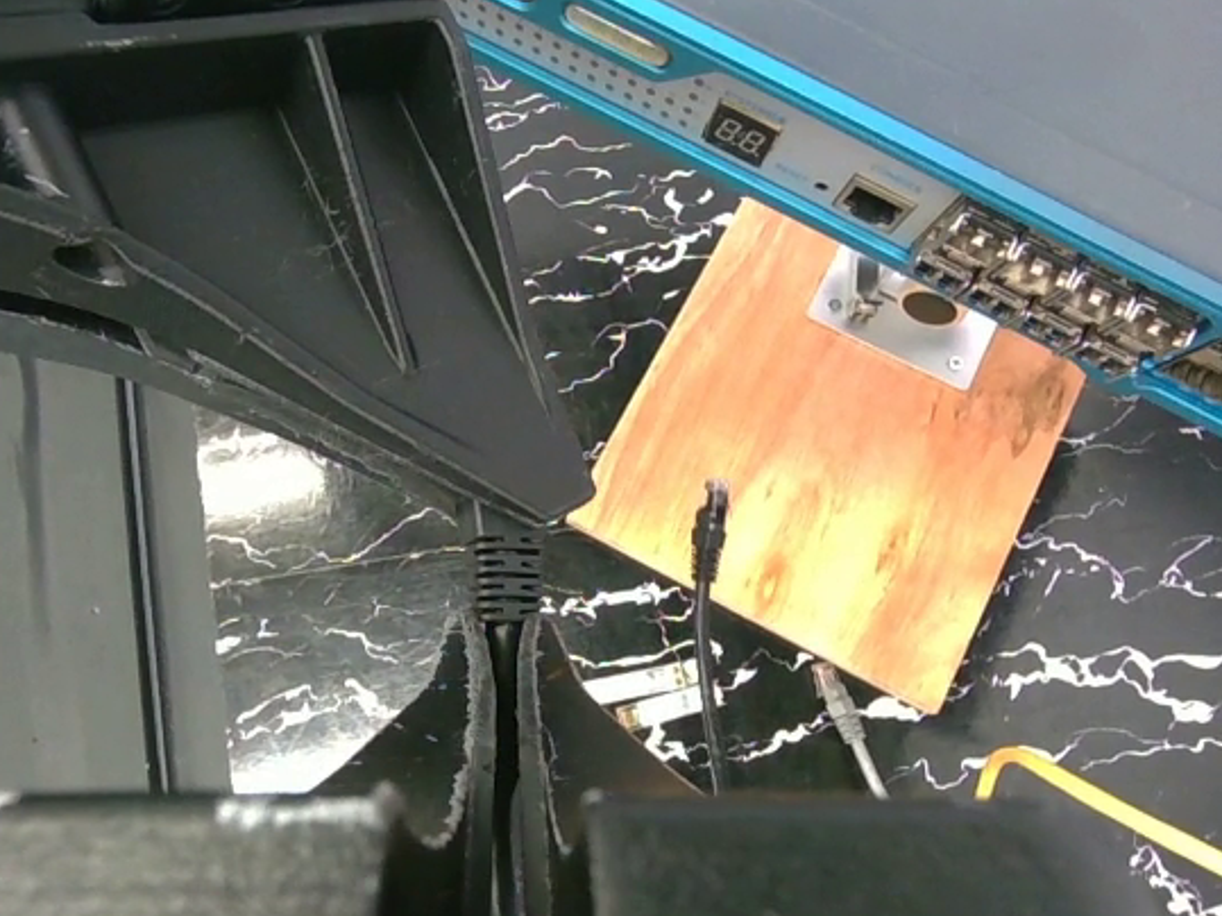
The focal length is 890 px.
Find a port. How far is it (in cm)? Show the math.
Pixel: (864, 198)
Opposite edges: (844, 190), (903, 219)
Size in pixels = √((903 - 844)² + (219 - 190)²) = 66 px
Real size ≈ 1.6 cm
Depth = focal length · real size / size in pixels = 890 · 1.6 / 66 = 21.6 cm
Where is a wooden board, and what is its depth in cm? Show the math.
Pixel: (885, 481)
Opposite edges: (654, 362), (1009, 543)
Size in pixels = √((1009 - 654)² + (543 - 362)²) = 398 px
Real size ≈ 21.9 cm
Depth = focal length · real size / size in pixels = 890 · 21.9 / 398 = 49.0 cm
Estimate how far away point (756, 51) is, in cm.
18.5
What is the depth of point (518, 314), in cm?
14.4
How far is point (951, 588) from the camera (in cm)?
47.8
